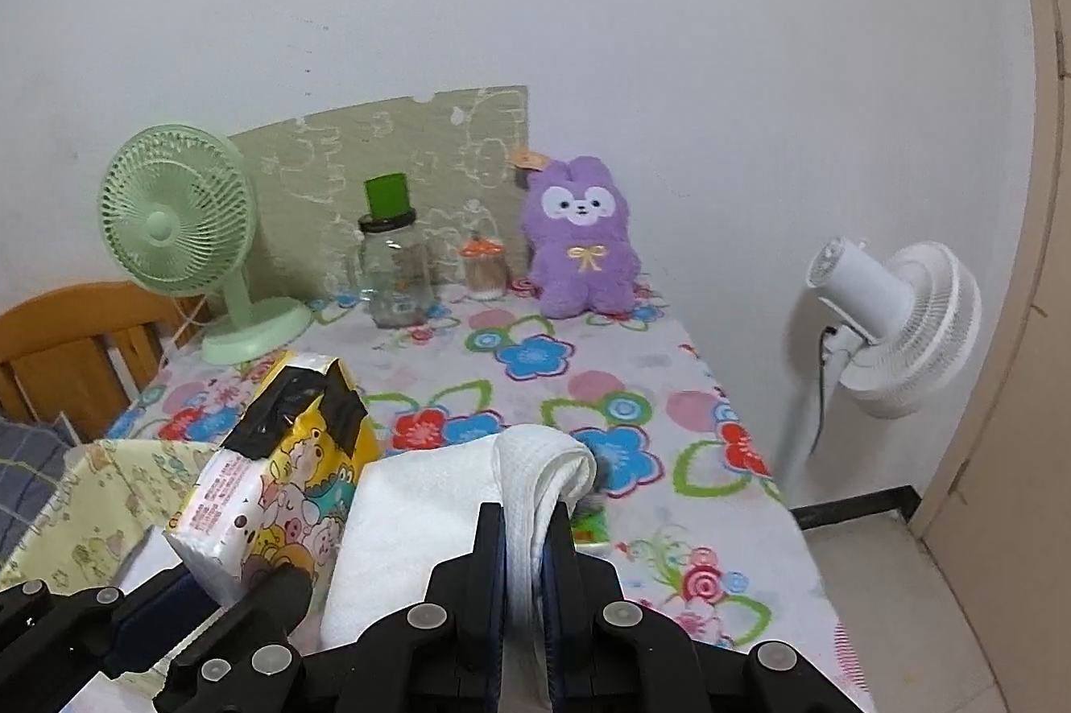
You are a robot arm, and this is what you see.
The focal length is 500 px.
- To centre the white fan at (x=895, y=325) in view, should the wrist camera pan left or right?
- right
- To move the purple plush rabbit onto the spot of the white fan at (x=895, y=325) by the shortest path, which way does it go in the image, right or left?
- right
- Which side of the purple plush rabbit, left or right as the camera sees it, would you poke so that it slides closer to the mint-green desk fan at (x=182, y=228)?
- right
